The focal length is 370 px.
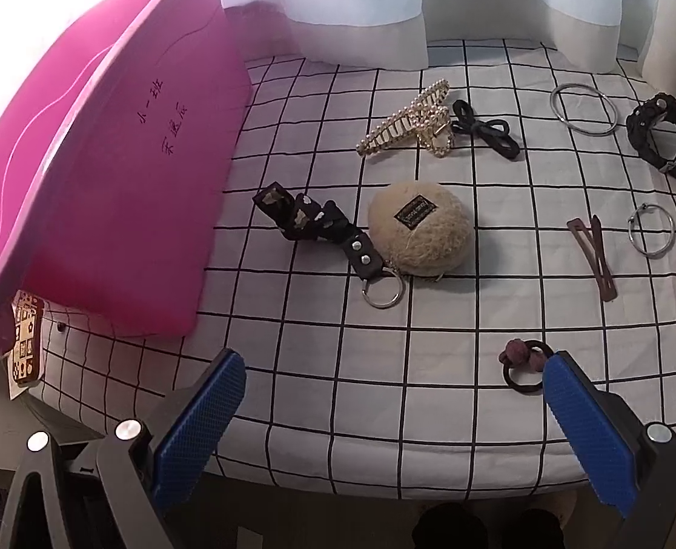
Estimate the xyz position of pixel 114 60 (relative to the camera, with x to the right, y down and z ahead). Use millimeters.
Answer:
(-135, -116, 159)

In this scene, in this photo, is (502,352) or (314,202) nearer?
(502,352)

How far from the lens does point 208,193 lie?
31.0 cm

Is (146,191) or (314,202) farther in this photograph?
(314,202)

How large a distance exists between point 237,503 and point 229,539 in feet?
0.485

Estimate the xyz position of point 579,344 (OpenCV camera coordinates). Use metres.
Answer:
(0.164, 0.052, 0.215)

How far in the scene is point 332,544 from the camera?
0.854m

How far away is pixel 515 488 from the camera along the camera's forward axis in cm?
20.1

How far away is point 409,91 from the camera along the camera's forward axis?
0.332 meters

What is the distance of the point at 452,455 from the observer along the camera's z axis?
0.216 meters

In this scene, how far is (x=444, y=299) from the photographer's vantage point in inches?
10.01

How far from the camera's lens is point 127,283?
0.703ft

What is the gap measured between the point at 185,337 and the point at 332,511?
2.783 ft

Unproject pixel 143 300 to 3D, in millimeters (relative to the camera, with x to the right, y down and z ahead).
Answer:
(-137, 20, 234)

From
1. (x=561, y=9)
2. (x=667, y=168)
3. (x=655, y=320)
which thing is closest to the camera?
(x=655, y=320)

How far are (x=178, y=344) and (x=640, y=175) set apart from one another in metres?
0.434

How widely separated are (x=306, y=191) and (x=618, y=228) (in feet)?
0.873

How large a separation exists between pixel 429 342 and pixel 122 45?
27.8 centimetres

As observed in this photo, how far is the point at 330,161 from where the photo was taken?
0.324 metres

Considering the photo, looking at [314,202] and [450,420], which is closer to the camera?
[450,420]

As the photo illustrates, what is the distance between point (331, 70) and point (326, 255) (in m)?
0.229

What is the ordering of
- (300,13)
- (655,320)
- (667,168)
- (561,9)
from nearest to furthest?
(655,320), (667,168), (561,9), (300,13)

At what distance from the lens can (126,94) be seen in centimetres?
18.9
